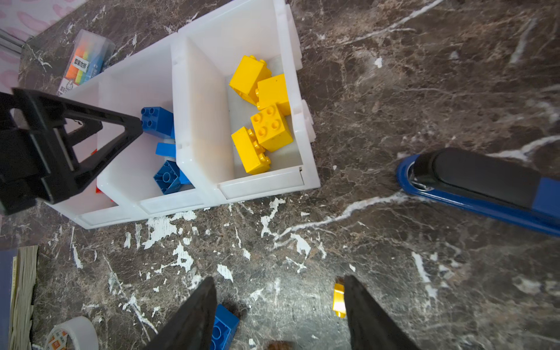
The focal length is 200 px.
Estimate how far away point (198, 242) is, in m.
0.269
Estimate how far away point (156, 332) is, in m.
0.275
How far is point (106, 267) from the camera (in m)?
0.322
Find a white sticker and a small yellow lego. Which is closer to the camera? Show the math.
White sticker: pixel (80, 63), depth ~ 38.5 cm
Small yellow lego: pixel (269, 120), depth ~ 20.8 cm
Depths: 20.8 < 38.5
Closer: small yellow lego
